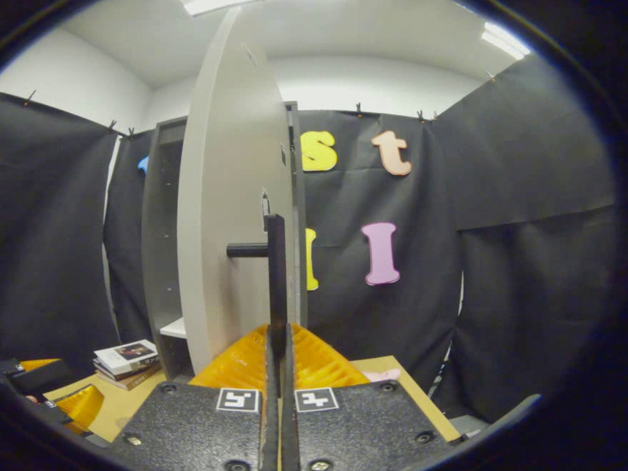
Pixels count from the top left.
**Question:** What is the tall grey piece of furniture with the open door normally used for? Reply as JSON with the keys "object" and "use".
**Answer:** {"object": "cabinet", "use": "storing things on shelves behind a door"}

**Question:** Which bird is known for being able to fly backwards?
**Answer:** The hummingbird

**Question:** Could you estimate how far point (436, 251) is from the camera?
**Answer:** I'd estimate 93.0 centimeters.

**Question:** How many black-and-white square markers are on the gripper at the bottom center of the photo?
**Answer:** There are two square markers on the gripper.

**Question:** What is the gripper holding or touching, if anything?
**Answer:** The gripper appears to be at the black handle on the cabinet door.

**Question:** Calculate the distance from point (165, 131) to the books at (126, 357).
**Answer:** My estimate is 82.7 centimeters.

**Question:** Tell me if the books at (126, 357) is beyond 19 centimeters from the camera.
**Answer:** Yes

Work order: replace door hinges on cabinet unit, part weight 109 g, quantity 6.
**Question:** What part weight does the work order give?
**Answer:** 109 g

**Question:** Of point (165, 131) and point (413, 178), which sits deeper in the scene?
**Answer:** Point (413, 178) sits farther back.

